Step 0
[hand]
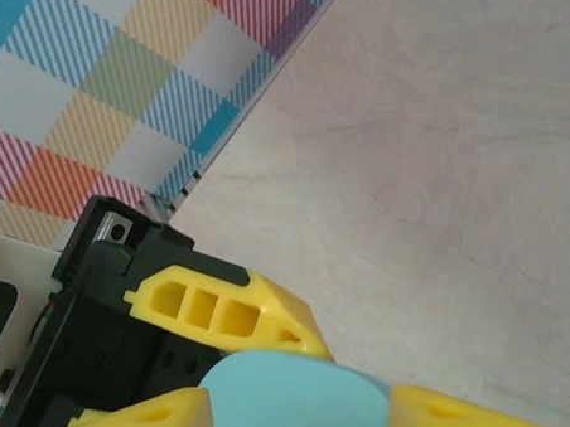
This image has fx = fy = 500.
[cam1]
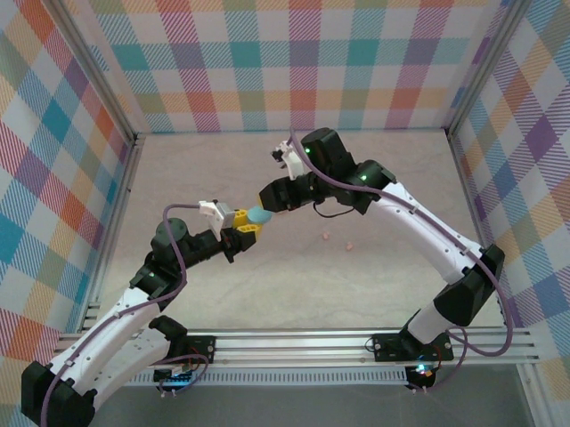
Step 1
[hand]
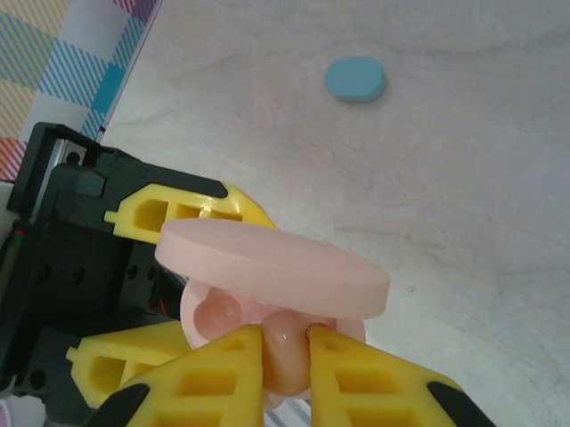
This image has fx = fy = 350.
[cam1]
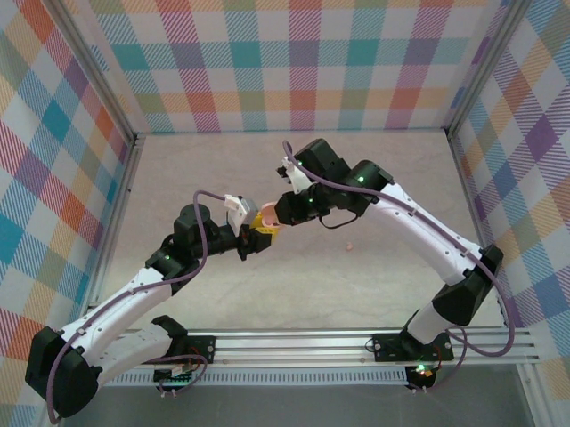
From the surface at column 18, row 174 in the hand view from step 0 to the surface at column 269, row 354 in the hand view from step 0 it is 591 millimeters.
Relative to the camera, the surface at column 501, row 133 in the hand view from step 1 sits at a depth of 302 millimeters.
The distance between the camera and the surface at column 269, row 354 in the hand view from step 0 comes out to 123 millimeters.
